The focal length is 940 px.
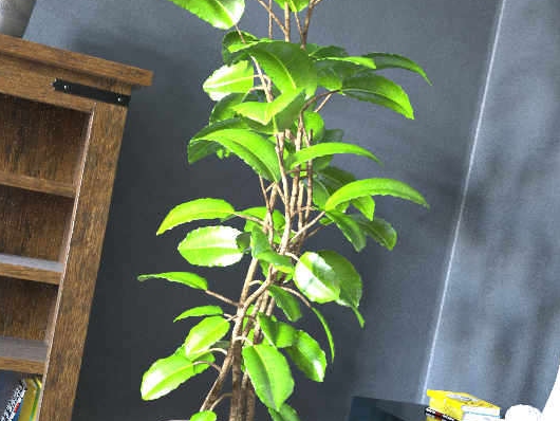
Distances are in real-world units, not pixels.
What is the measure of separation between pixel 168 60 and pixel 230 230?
0.71 meters

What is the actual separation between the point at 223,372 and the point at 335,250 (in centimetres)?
113

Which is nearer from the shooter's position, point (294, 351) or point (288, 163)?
point (288, 163)

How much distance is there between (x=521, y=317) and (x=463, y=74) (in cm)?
90

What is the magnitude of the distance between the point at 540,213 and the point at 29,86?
1625 millimetres

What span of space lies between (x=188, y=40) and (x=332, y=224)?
0.78m

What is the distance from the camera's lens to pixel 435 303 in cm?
338

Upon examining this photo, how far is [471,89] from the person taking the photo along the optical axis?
133 inches

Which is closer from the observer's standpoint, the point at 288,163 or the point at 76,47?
the point at 288,163

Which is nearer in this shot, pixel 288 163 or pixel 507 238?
pixel 288 163

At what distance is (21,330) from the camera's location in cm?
274

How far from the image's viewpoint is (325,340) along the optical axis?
3.21 metres

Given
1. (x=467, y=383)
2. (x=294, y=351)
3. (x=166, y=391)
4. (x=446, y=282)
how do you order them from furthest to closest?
(x=446, y=282) > (x=467, y=383) > (x=294, y=351) > (x=166, y=391)

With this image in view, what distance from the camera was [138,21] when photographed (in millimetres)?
2889

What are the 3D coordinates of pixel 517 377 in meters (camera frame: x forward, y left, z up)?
(2.95, -0.74, -0.52)

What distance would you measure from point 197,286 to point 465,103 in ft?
5.39

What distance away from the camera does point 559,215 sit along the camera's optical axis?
2.93 m

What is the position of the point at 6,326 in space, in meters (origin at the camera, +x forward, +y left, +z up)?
(2.72, 0.81, -0.34)

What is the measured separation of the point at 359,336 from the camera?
326 cm

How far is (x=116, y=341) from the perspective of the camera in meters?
2.91

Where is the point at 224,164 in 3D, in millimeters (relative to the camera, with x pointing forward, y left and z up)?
(3026, 179, 147)

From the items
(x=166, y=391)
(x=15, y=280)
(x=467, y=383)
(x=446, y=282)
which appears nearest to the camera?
(x=166, y=391)

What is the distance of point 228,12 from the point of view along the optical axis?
94.6 inches
